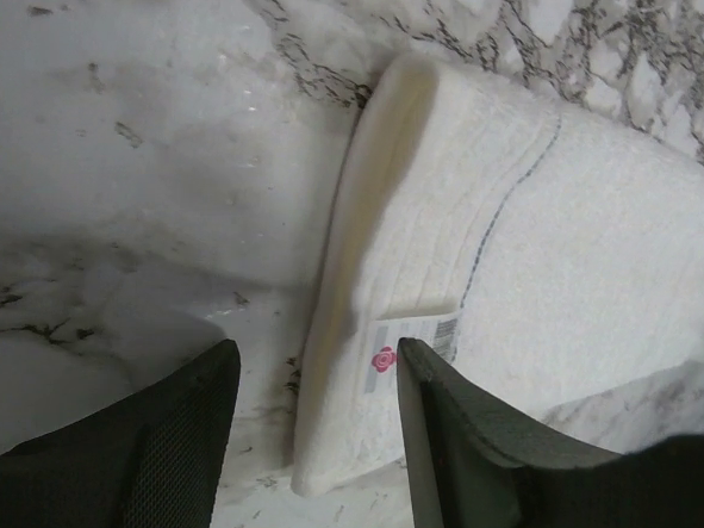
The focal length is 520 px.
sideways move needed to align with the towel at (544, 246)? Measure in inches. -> My estimate is 3.7 in to the right.
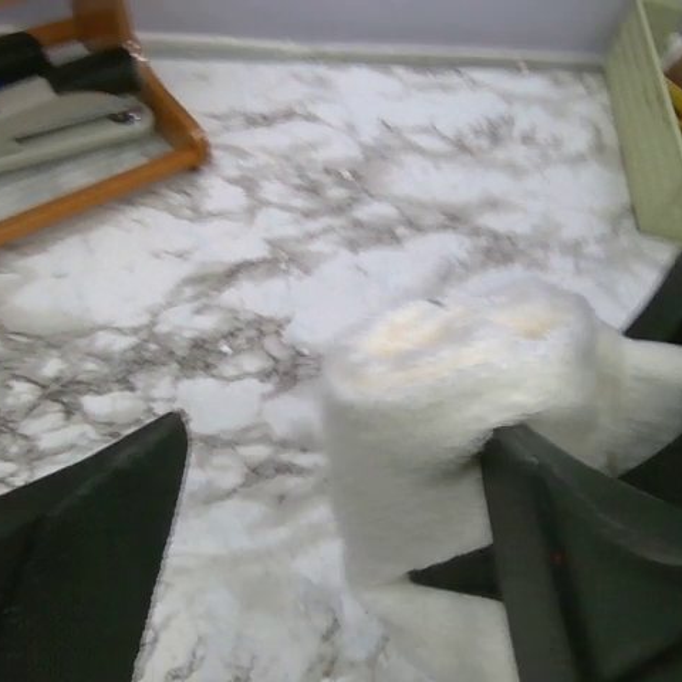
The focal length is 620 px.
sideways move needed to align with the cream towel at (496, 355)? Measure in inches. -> My estimate is 1.4 in to the right.
